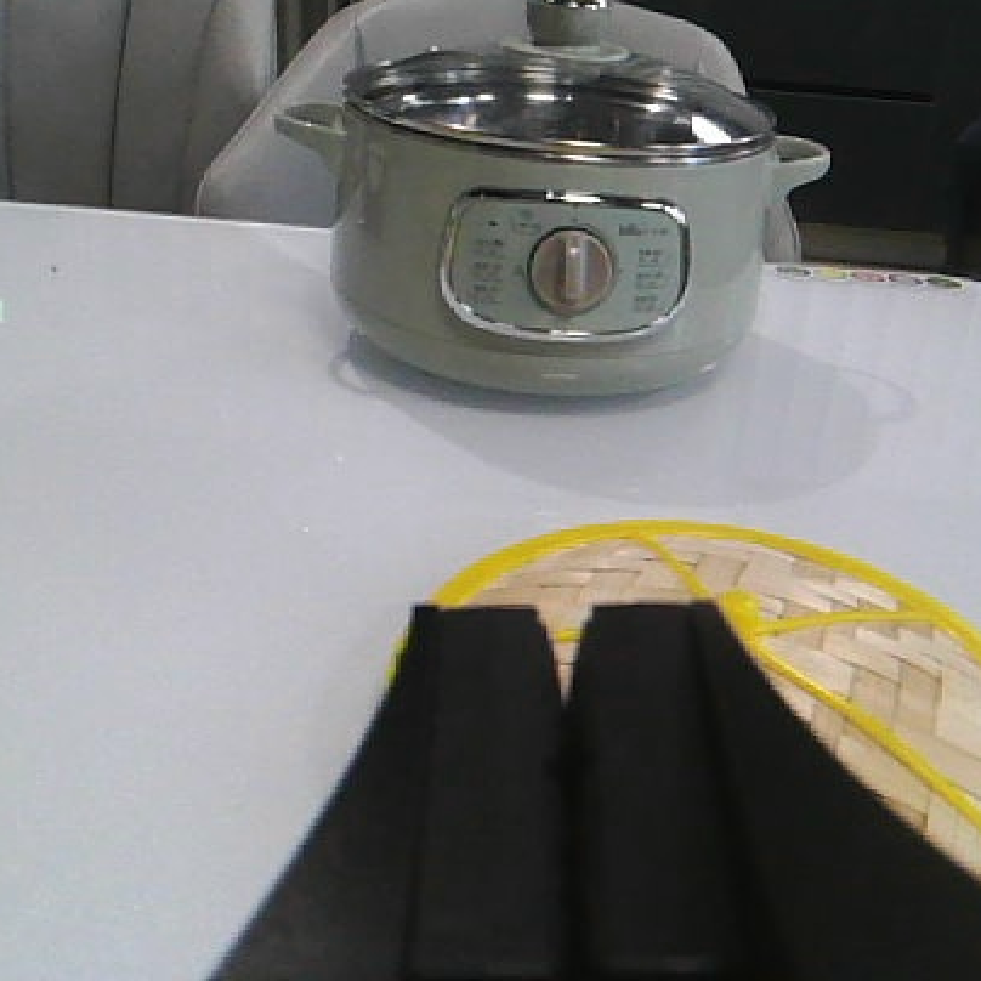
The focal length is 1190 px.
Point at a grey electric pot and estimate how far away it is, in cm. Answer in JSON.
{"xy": [552, 222], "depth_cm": 56.3}
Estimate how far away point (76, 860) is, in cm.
33.1
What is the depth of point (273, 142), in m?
0.960
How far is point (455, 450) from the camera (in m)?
0.575
